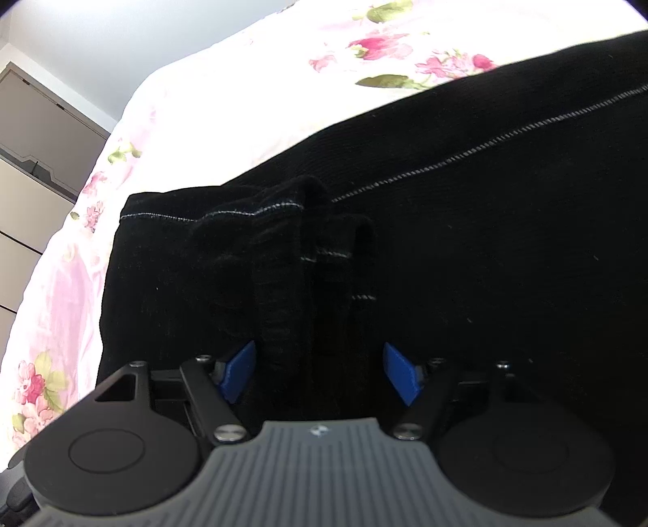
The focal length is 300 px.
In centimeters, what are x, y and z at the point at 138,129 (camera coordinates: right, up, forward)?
(-38.6, 30.3, 51.1)

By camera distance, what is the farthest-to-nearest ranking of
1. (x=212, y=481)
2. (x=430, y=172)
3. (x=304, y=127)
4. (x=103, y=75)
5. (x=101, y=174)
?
(x=103, y=75), (x=101, y=174), (x=304, y=127), (x=430, y=172), (x=212, y=481)

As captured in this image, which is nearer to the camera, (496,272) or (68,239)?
(496,272)

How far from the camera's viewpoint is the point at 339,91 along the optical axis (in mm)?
231

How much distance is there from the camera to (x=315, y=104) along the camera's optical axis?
238mm

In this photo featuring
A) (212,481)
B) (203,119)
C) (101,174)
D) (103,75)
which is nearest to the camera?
(212,481)

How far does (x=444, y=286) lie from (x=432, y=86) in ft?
0.516

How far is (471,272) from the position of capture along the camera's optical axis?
0.457 ft

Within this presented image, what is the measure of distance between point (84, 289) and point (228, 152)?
349 mm

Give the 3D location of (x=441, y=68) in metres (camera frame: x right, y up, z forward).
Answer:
(0.099, 0.164, 0.190)

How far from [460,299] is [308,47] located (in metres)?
0.335

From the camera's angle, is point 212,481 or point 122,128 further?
point 122,128

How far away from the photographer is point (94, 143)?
222.9cm

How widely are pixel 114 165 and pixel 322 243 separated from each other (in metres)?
0.570

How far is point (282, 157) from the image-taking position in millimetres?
229

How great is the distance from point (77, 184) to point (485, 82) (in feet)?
10.467

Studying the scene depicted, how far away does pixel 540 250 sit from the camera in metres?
0.119

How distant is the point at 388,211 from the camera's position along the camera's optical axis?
171mm

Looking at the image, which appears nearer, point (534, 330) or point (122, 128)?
point (534, 330)

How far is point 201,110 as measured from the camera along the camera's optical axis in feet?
1.235

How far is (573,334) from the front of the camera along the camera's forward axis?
0.102 meters

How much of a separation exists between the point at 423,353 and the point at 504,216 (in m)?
0.082

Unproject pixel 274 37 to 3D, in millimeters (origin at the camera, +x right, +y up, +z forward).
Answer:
(-70, 371, 371)
